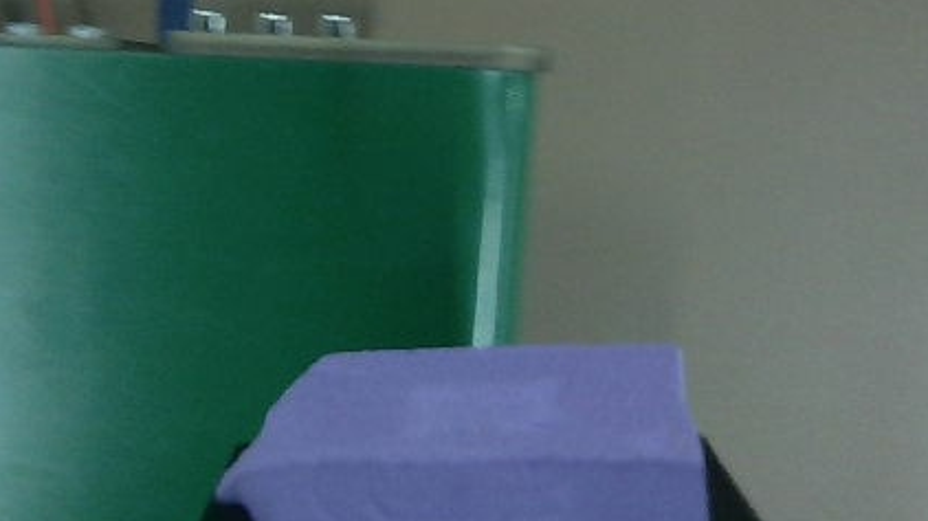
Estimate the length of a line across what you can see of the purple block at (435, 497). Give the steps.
Physical span ~ 6.2 cm
Edge pixels: (221, 497), (704, 497)
Span in pixels = 704 - 221 = 483 px
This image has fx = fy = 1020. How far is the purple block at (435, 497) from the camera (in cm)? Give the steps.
Distance = focal length * physical span / span in pixels = 1020 * 6.2 / 483 = 13.1 cm
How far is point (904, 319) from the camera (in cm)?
27.6
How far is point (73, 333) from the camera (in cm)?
22.2
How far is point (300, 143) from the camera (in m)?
0.217
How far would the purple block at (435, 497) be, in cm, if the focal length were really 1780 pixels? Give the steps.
Distance = focal length * physical span / span in pixels = 1780 * 6.2 / 483 = 22.8 cm
